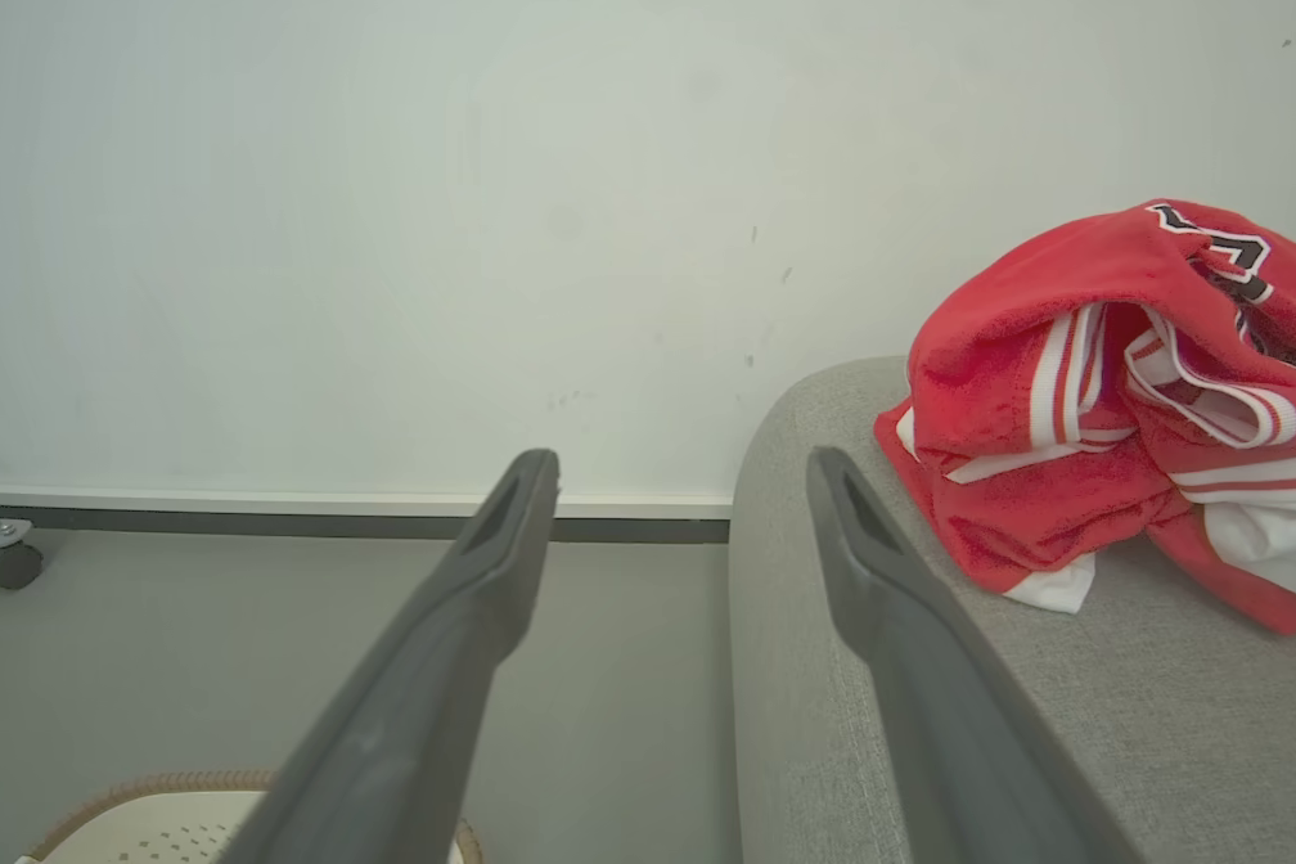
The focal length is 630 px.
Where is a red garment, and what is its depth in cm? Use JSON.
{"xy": [1174, 386], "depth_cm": 22.8}
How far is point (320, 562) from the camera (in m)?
0.75
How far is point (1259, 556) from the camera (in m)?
0.22
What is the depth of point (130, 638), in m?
0.66
